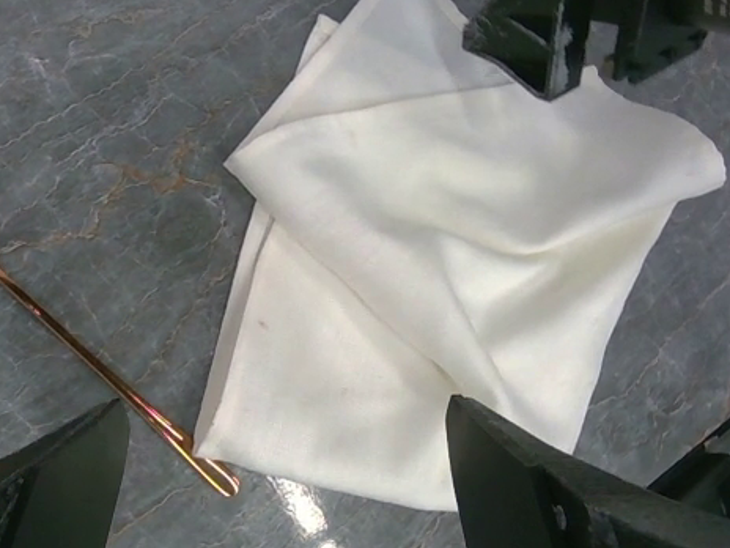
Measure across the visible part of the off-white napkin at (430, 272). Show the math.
Physical size: about 23.9 cm
Edges: (228, 159), (599, 368)
Apparent size = sqrt((599 - 228)^2 + (368 - 159)^2) = 426 px
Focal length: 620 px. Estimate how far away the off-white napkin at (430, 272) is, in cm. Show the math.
Distance from the camera = focal length * physical size / apparent size = 620 * 23.9 / 426 = 34.8 cm
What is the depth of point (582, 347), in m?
0.348
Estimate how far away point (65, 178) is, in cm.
28.6
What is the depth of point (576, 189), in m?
0.390
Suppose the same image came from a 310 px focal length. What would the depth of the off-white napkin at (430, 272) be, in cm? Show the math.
Distance from the camera = focal length * physical size / apparent size = 310 * 23.9 / 426 = 17.4 cm
